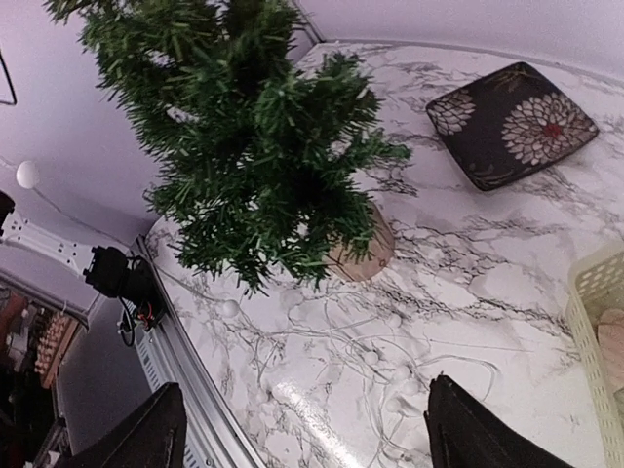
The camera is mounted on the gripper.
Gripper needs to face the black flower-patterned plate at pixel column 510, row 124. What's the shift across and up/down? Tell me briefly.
Move 28.2 cm to the right and 5.1 cm up.
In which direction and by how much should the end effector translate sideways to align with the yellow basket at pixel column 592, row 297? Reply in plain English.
27.7 cm to the right to line up with the yellow basket.
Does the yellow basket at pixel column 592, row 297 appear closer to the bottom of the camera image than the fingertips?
No.
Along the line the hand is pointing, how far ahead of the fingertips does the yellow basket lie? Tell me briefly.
It's 12.1 cm.
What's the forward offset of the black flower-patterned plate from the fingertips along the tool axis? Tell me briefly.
Around 34.4 cm to go.
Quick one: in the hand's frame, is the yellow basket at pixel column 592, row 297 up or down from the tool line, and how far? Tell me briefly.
It's 7.3 cm down.
